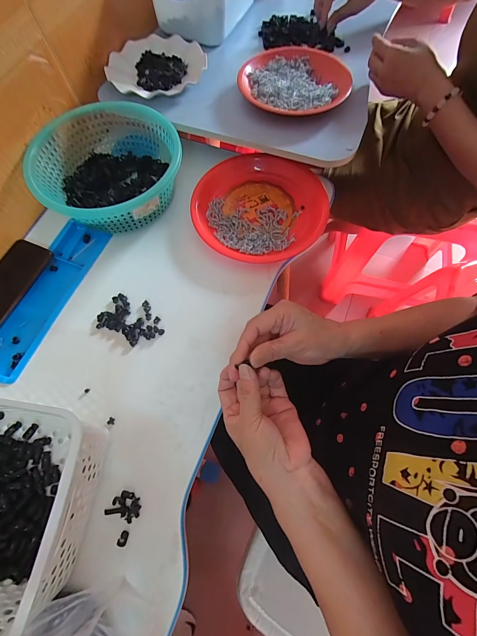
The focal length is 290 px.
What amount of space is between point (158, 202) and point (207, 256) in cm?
11.8

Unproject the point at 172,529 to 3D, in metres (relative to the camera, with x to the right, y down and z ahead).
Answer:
(-0.081, 0.262, 0.360)

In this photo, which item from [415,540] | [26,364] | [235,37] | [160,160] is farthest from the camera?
[235,37]

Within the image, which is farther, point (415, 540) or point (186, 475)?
point (186, 475)

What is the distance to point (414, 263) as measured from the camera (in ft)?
4.28

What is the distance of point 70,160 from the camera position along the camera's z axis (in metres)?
0.55

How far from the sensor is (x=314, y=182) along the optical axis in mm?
530

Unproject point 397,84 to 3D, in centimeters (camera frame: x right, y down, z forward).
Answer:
(28.8, -42.5, 52.8)

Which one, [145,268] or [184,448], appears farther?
[145,268]

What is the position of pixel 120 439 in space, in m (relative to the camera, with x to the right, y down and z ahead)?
(-0.160, 0.164, 0.392)

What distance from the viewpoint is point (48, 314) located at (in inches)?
19.08

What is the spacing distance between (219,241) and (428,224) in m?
0.52

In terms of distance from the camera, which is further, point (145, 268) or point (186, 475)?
point (145, 268)

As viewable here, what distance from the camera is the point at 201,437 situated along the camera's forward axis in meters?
0.39

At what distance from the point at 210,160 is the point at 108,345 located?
41.9 cm

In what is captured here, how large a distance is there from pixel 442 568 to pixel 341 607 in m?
0.12

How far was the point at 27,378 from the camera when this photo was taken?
0.44 meters

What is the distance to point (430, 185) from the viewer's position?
2.076ft

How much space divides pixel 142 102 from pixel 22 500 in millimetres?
644

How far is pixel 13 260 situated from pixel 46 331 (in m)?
0.16

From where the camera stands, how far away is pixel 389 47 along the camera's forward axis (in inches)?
19.80

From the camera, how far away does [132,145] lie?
1.882 ft

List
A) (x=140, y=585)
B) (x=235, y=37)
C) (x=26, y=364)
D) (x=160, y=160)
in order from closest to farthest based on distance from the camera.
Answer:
(x=140, y=585)
(x=26, y=364)
(x=160, y=160)
(x=235, y=37)
